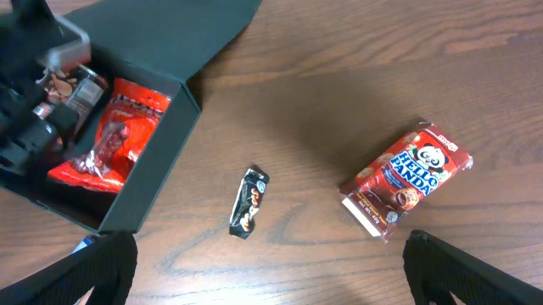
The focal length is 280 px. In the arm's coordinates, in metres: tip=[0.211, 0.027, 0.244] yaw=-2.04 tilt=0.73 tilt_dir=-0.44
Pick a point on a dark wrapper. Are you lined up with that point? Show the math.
Dark wrapper: at (255, 180)
Going straight down, the gripper lands at: (273, 242)
Offset right in the picture: about -0.022 m
Offset up in the picture: about 0.073 m
Picture right, in the arm's axes = (cos(yaw), sin(yaw)) = (cos(-2.04), sin(-2.04)) = (-0.452, -0.892)
Picture up, in the arm's axes = (-sin(yaw), cos(yaw)) = (0.892, -0.452)
Move = offset right * picture right + offset up * picture up = -0.022 * (-0.452, -0.892) + 0.073 * (0.892, -0.452) = (0.075, -0.013) m
New position = tip + move = (0.211, 0.027) + (0.075, -0.013) = (0.286, 0.014) m
Distance to move = sqrt(0.075^2 + (-0.013)^2) = 0.076 m
Lined up (within 0.02 m)? 0.076 >= 0.02, so no
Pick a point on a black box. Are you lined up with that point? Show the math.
Black box: at (157, 38)
Going straight down, the gripper lands at: (273, 242)
Offset right in the picture: about -0.144 m
Offset up in the picture: about 0.238 m
Picture right, in the arm's axes = (cos(yaw), sin(yaw)) = (cos(-2.04), sin(-2.04)) = (-0.452, -0.892)
Picture up, in the arm's axes = (-sin(yaw), cos(yaw)) = (0.892, -0.452)
Move = offset right * picture right + offset up * picture up = -0.144 * (-0.452, -0.892) + 0.238 * (0.892, -0.452) = (0.277, 0.021) m
New position = tip + move = (0.211, 0.027) + (0.277, 0.021) = (0.488, 0.048) m
Distance to move = sqrt(0.277^2 + 0.021^2) = 0.278 m
Lined up (within 0.02 m)? 0.278 >= 0.02, so no
